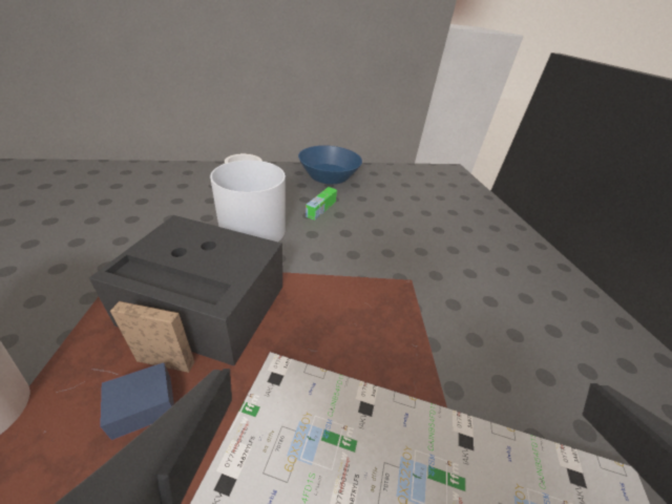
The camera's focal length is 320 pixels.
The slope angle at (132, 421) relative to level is 90 deg.
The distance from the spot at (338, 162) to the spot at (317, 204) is 16 centimetres.
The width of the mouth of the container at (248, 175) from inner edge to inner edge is 7 centimetres.
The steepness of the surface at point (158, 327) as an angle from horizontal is 90 deg.
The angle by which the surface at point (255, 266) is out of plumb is 89 deg.
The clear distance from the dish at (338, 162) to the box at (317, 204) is 3 centimetres.
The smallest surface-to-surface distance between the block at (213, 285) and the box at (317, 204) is 12 centimetres.
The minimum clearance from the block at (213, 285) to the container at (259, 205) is 4 centimetres.
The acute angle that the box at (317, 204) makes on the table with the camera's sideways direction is 62 deg.
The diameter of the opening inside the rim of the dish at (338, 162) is 10 centimetres.
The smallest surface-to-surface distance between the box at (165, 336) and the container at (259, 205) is 14 centimetres.
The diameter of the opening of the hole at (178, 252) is 1 centimetre.
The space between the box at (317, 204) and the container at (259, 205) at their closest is 3 centimetres.
